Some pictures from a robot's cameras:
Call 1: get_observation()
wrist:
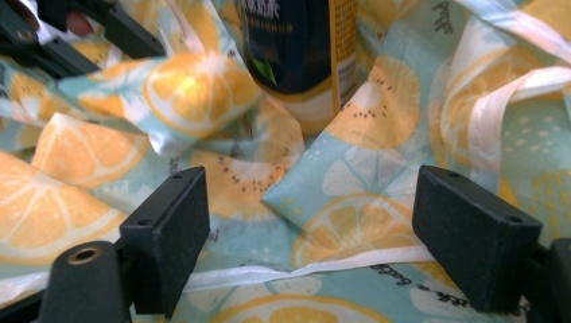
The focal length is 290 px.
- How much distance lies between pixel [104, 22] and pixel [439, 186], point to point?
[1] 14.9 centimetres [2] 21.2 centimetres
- 2
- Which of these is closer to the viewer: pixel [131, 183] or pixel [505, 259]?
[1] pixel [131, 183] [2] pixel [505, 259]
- 2
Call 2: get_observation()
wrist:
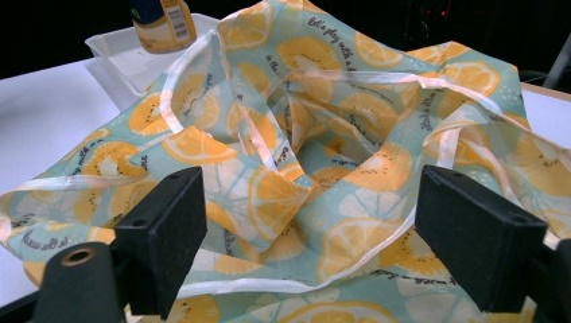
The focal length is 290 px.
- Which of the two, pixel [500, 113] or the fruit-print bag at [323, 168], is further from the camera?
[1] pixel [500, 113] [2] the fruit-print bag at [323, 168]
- 2
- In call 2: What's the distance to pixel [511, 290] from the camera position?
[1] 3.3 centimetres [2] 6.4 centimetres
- 2
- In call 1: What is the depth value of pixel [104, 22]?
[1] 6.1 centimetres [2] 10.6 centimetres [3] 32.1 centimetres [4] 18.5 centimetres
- 4
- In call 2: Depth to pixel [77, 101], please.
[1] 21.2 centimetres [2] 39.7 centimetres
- 2
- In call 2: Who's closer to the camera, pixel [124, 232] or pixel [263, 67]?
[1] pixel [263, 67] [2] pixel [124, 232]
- 2
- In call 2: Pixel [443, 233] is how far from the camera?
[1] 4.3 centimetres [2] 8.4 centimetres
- 2
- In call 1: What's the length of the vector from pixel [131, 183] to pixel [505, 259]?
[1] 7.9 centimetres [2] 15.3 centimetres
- 2
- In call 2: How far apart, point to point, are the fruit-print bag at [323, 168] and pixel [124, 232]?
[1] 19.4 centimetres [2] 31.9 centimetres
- 1
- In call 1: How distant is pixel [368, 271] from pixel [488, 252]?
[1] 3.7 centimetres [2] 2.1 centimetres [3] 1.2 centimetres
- 1
